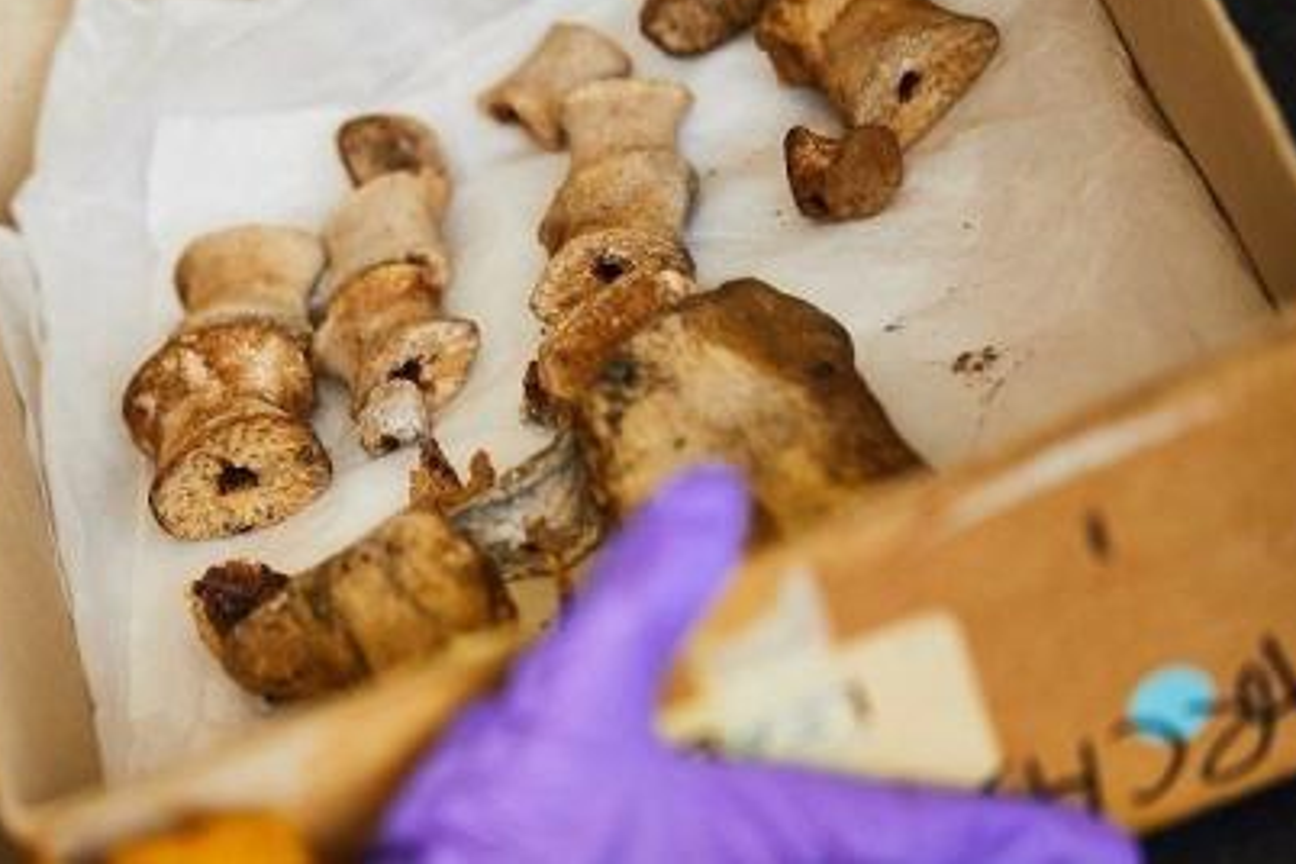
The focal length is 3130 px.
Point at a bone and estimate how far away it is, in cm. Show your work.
Pixel: (739, 407)
Edge pixels: (581, 391), (894, 427)
Span in the image = √((894 - 581)² + (427 - 391)²) = 315 px
Actual span ≈ 7.1 cm
Distance from the camera = focal length · actual span / span in the image = 3130 · 7.1 / 315 = 70.5 cm
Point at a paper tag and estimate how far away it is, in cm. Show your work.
Pixel: (855, 707)
Edge pixels: (662, 717), (984, 707)
Span in the image = √((984 - 662)² + (717 - 707)²) = 322 px
Actual span ≈ 6.2 cm
Distance from the camera = focal length · actual span / span in the image = 3130 · 6.2 / 322 = 60.3 cm
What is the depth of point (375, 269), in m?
0.851
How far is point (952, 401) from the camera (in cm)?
75.1
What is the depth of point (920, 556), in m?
0.593
